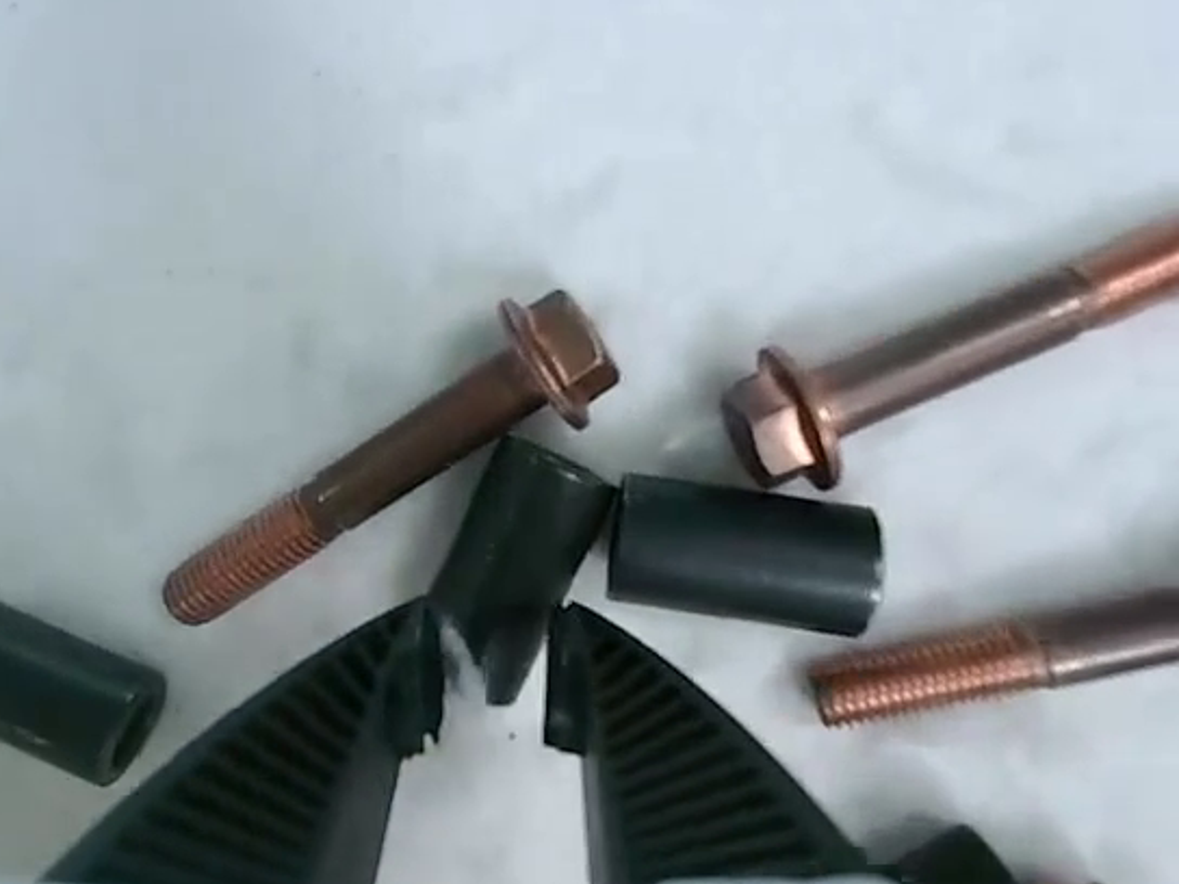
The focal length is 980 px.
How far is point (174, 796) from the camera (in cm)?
8.8
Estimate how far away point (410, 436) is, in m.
0.130
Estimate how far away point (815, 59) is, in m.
0.128
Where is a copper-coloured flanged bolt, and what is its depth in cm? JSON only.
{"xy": [389, 456], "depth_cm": 13.0}
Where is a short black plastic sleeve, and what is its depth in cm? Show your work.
Position in the image: (519, 538)
Edge pixels: (468, 649), (564, 457)
Size in the image = √((564 - 468)² + (649 - 457)²) = 215 px
True size ≈ 2.9 cm
Distance from the camera = focal length · true size / size in the image = 980 · 2.9 / 215 = 13.2 cm
